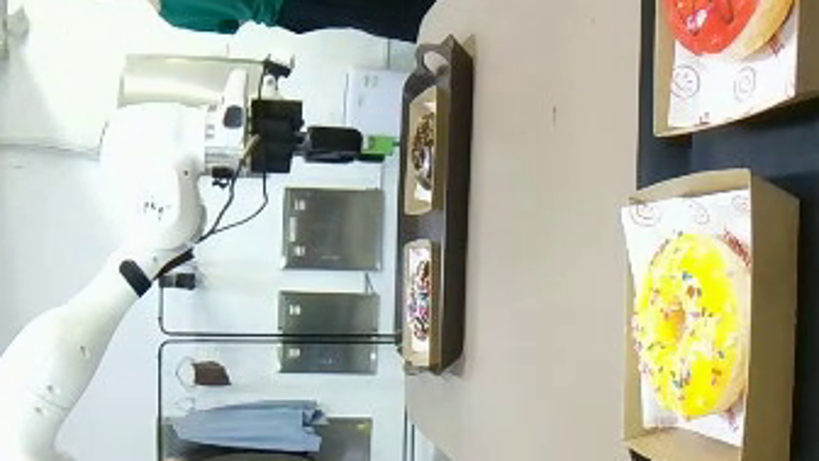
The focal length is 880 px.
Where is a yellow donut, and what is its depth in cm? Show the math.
Location: (695, 293)
Endpoints: (692, 235), (692, 415)
Size in the image = 415 − 235 = 180 px
True size ≈ 8.7 cm
Depth = focal length × true size / size in the image = 880 × 8.7 / 180 = 42.5 cm
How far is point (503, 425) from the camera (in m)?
0.825
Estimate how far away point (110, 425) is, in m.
4.013
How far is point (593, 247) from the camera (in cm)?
62.8
